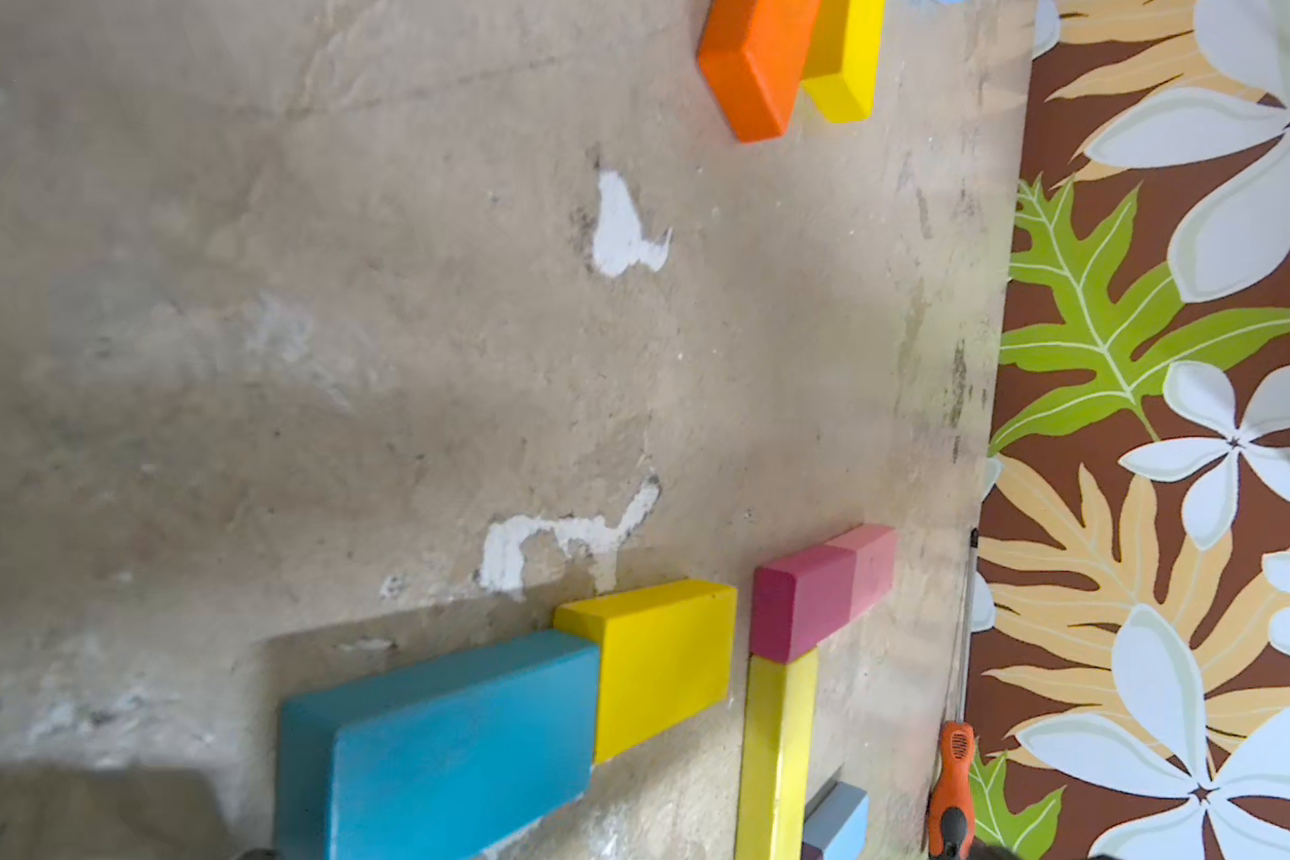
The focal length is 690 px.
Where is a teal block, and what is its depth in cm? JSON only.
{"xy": [434, 755], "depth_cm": 11.0}
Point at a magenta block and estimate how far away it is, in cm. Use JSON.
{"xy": [804, 589], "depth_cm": 23.3}
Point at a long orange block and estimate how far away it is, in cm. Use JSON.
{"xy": [757, 40], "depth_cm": 16.8}
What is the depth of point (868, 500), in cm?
33.3
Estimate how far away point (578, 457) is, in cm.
15.3
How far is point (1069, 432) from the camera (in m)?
0.631
